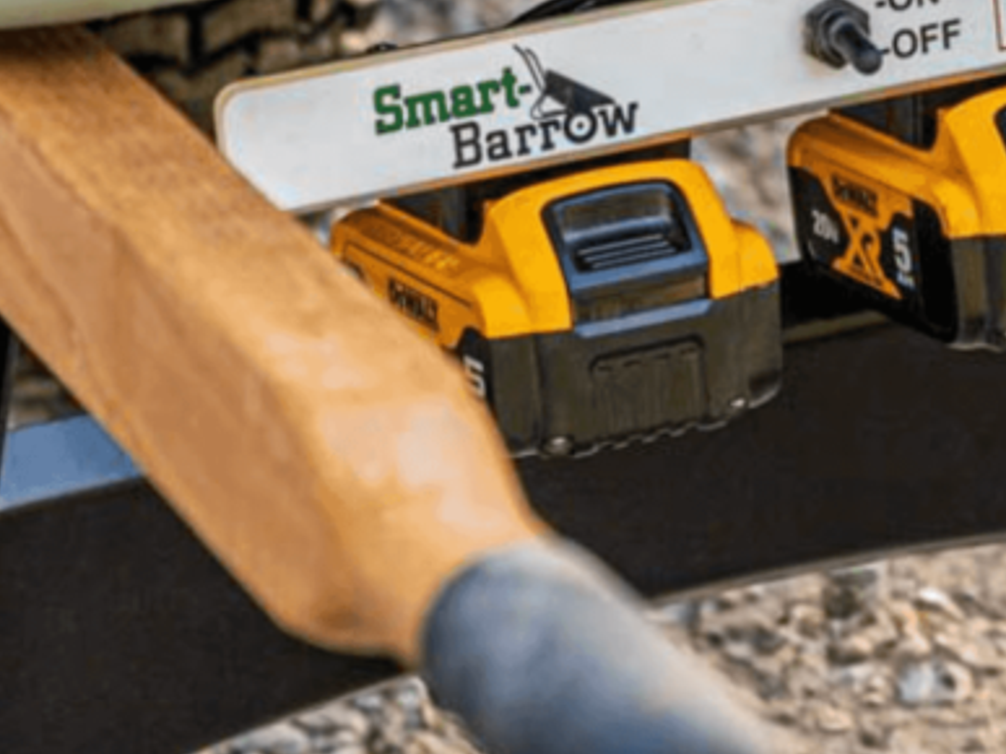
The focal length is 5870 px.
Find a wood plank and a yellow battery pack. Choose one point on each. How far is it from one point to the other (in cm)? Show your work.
Wood plank: pixel (172, 313), depth ≈ 126.7 cm
Yellow battery pack: pixel (583, 300), depth ≈ 147.1 cm
Gap across the image ≈ 9.6 cm
Depth gap = 147.1 - 126.7 = 20.4 cm
Total distance = √(gap across the image² + depth gap²) = √(9.6² + 20.4²) = 22.5 cm
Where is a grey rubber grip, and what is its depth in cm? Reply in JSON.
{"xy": [606, 721], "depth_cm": 112.8}
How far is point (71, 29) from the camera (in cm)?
142.5
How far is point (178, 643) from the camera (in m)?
1.63
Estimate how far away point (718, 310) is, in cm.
148.3
